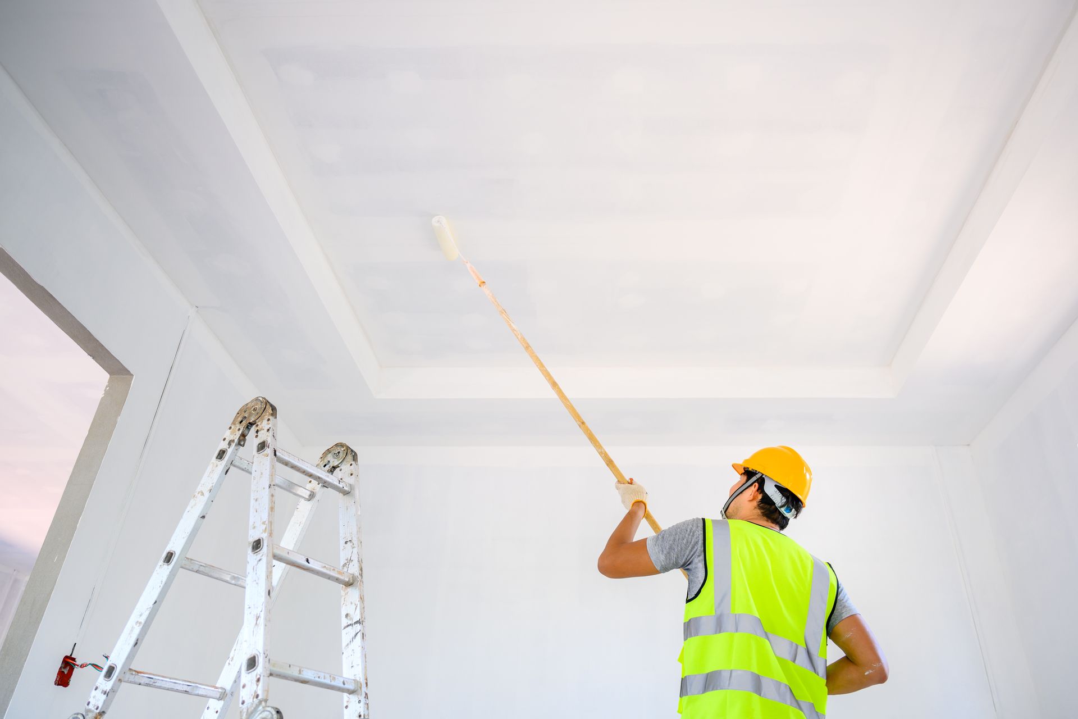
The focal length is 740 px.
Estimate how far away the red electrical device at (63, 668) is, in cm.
277.1
